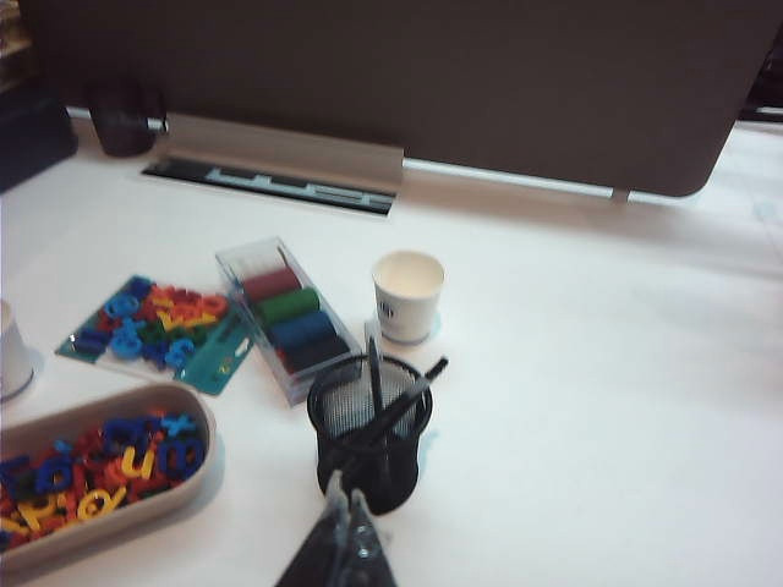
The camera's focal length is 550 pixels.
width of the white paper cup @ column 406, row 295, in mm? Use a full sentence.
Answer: Measured across, the white paper cup @ column 406, row 295 comes to 61 millimetres.
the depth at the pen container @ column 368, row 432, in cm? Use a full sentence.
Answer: The distance between the lens and the pen container @ column 368, row 432 is 42.2 centimetres.
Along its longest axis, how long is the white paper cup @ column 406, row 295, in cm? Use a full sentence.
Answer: Physically, the white paper cup @ column 406, row 295 is about 9.5 centimetres in length.
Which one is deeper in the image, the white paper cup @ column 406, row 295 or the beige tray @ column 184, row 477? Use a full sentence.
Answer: Depth comparison of the beige tray @ column 184, row 477 and the white paper cup @ column 406, row 295: the farther is the white paper cup.
